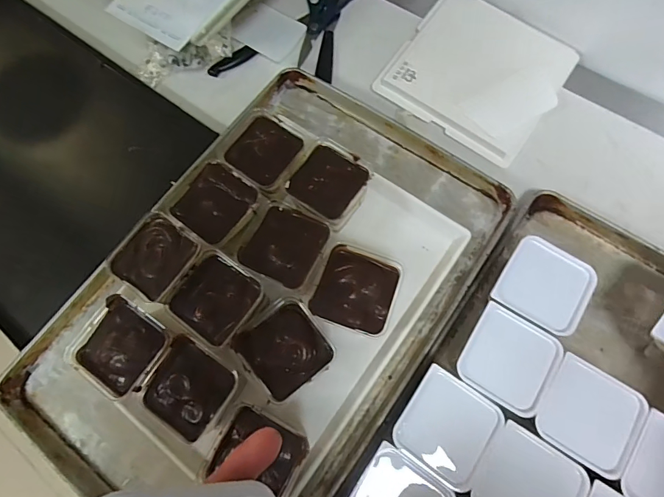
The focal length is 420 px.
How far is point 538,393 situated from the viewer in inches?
17.64

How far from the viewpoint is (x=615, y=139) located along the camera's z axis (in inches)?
23.76

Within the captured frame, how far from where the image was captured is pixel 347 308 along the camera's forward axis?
1.531 ft

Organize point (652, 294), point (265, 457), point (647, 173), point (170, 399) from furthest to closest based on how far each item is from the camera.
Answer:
point (647, 173) → point (652, 294) → point (170, 399) → point (265, 457)

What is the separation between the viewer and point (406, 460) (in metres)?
0.433

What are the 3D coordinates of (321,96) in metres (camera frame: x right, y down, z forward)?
(-0.015, -0.238, 0.643)

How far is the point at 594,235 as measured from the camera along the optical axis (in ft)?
1.862

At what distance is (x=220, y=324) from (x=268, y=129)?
0.257 meters

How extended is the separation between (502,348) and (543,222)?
21.5 cm

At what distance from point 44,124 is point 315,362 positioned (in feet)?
2.261

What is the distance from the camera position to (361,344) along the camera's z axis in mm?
556

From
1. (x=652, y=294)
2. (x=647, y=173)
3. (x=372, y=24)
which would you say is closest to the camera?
(x=652, y=294)

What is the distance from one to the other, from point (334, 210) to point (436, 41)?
1.145 feet

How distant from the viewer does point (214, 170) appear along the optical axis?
526mm

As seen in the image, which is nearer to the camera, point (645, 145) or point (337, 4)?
point (645, 145)

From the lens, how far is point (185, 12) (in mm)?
554

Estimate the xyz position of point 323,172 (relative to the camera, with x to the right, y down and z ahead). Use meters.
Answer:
(-0.010, -0.096, 0.522)

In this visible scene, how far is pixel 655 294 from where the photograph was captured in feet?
1.760

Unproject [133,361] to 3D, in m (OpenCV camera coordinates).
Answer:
(-0.218, 0.124, 0.468)

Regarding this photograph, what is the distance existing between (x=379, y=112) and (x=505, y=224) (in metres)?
0.251

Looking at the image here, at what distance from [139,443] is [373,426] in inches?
10.78

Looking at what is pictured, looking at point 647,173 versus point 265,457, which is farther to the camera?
point 647,173

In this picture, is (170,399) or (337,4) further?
(337,4)
